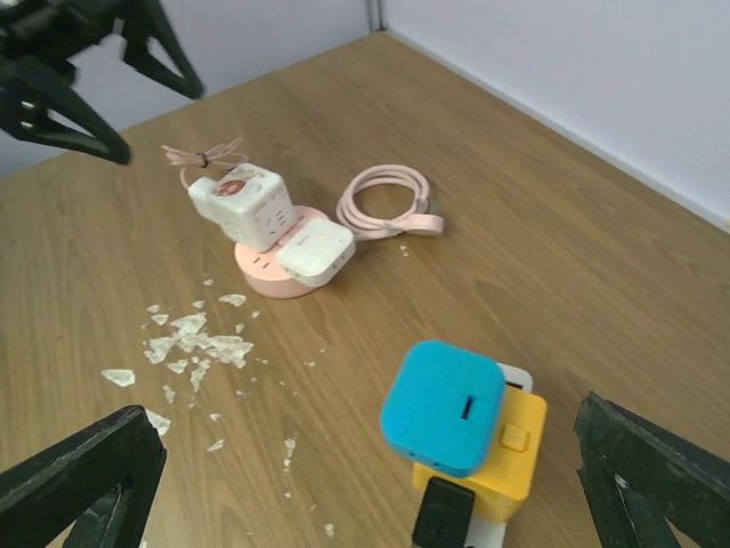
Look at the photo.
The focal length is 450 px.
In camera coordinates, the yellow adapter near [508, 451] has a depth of 230 mm.
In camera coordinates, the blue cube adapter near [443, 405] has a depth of 233 mm.
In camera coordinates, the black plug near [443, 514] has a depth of 225 mm.
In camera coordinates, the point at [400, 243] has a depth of 459 mm.
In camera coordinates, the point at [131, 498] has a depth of 84 mm.
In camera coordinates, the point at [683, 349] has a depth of 352 mm.
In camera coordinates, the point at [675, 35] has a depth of 398 mm.
